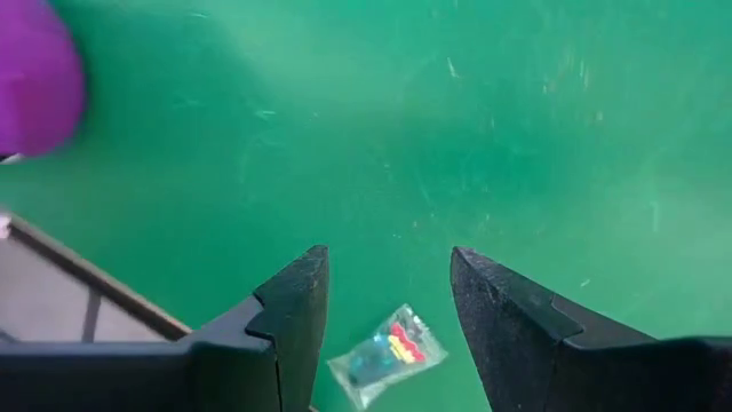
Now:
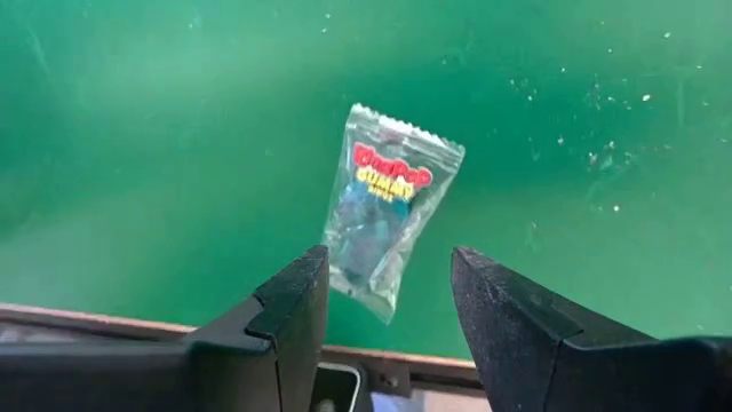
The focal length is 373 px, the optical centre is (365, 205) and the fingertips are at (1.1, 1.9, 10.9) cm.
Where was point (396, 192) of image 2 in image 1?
[403, 357]
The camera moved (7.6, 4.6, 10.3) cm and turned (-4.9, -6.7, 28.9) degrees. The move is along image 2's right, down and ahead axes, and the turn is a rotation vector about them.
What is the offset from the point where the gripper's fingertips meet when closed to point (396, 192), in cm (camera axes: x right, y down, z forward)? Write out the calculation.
Match in image 1: (403, 357)
Lens distortion: small
With the camera's turn undone = (403, 357) rotated by (4.9, 6.7, -28.9) degrees = (506, 278)
Parallax in x = 506 - 396 = 110 px
Pixels from centre = 506 - 365 = 141 px
Depth = (focal length * move right - pixels from centre * move ahead) / parallax = (373 * 7.6 - 141 * 10.3) / 110 = (2834.8 - 1452.3) / 110 = 1382.5 / 110 = 12.6 cm
Right of the camera = (x - centre x) * depth / focal length = (396 - 365) * 12.6 / 373 = 1.0 cm
Down from the camera = (y - centre y) * depth / focal length = (192 - 205) * 12.6 / 373 = -0.4 cm
Offset = (right, down, depth) - fingertips = (1.0, -0.4, 12.6) - (1.1, 1.9, 10.9) = (-0.1, -2.3, 1.7) cm
Between the fingers? no
